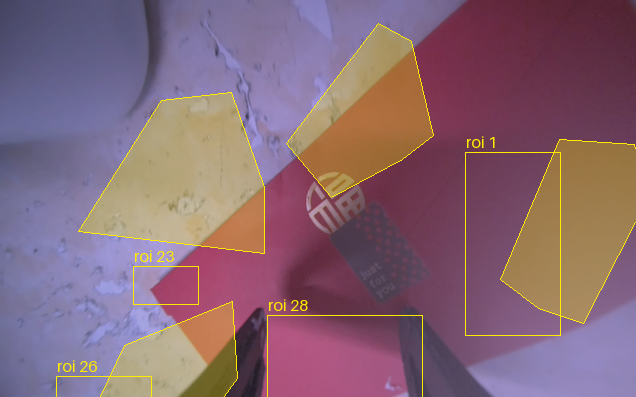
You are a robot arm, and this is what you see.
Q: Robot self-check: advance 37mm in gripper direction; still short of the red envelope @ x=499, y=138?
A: nope
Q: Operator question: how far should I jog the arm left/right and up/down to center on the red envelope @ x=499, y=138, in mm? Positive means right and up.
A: [61, 69]
